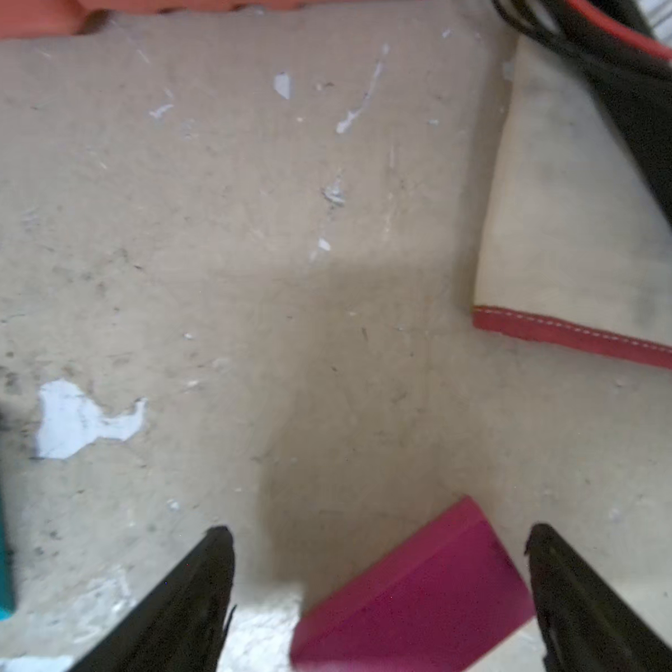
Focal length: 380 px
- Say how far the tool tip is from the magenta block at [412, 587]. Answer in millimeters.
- Around 14 millimeters to the magenta block at [412, 587].
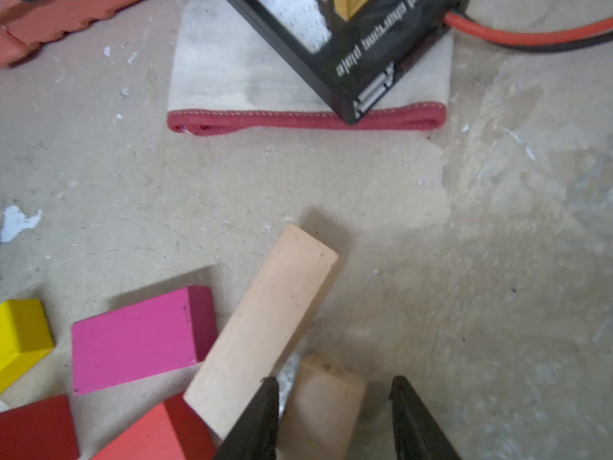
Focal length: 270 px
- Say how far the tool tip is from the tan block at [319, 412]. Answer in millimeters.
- Around 7 millimeters to the tan block at [319, 412].
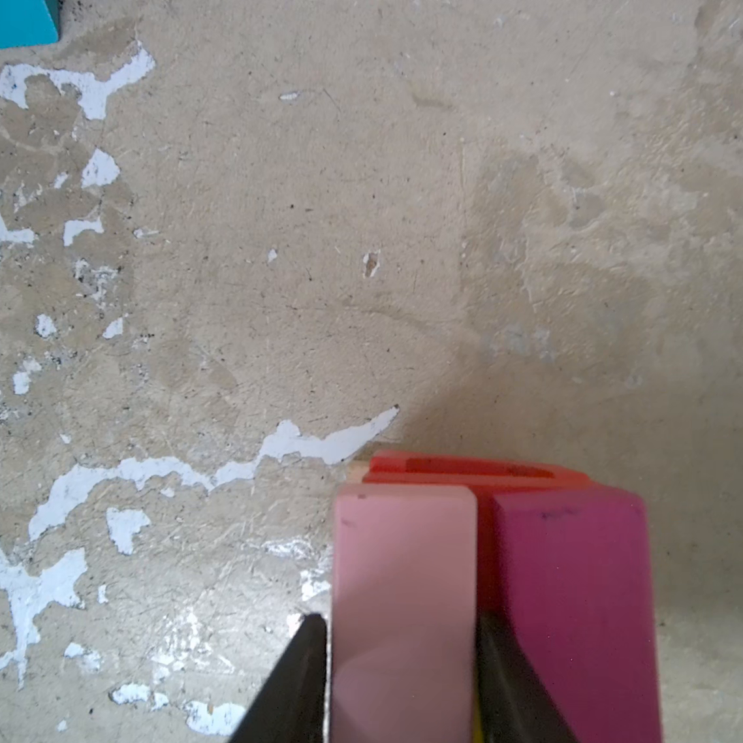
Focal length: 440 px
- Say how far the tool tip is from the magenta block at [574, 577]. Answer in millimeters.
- Around 40 millimeters to the magenta block at [574, 577].
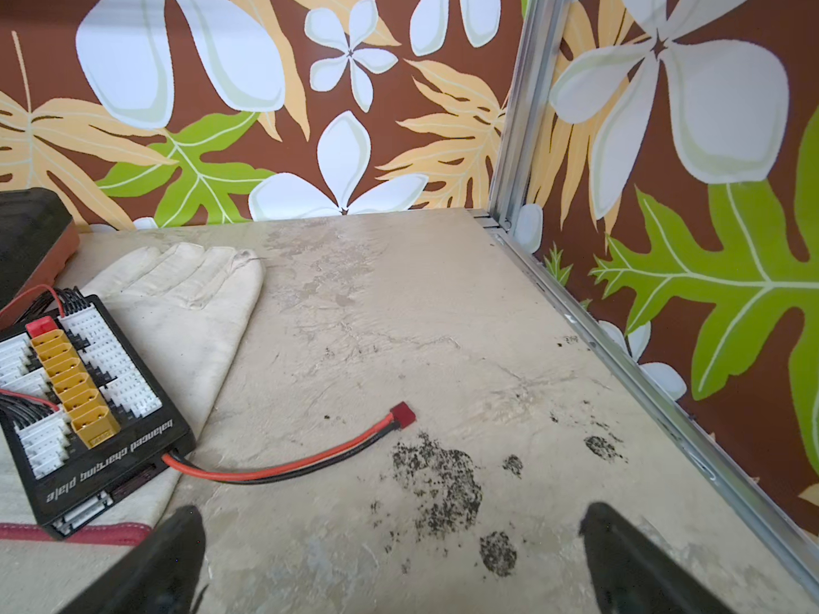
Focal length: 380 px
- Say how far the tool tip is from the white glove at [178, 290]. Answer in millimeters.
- Around 278 millimeters to the white glove at [178, 290].
